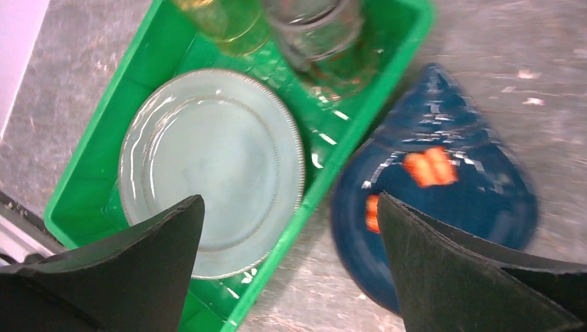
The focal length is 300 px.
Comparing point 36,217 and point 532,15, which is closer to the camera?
point 532,15

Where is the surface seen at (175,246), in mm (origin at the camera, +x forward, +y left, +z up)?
(114, 45, -31)

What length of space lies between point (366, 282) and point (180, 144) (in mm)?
240

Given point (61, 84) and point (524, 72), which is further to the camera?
point (61, 84)

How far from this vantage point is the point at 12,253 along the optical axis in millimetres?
422

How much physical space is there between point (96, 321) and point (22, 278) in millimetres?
25

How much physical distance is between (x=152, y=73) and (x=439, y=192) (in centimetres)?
31.5

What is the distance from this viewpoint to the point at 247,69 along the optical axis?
333 mm

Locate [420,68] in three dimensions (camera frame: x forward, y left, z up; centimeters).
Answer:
(28.6, -12.1, 9.3)

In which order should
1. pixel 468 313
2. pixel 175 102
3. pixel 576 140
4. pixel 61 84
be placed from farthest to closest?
pixel 61 84 → pixel 175 102 → pixel 576 140 → pixel 468 313

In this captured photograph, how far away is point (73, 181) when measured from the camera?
32.4 centimetres

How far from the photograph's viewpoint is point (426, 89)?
258 mm

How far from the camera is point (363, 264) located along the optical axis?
0.266m

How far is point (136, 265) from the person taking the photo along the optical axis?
0.283 ft

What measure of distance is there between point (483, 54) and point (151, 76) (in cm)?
33.2

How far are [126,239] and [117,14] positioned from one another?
0.412m

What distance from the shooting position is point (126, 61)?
30.2 cm

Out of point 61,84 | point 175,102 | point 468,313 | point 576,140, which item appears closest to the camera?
point 468,313

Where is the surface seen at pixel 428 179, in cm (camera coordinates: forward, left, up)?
(26.4, -11.8, -1.2)

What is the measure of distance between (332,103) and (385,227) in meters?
0.189

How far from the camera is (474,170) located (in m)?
0.252

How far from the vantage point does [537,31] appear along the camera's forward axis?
0.262m

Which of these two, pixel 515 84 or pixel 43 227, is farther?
pixel 43 227
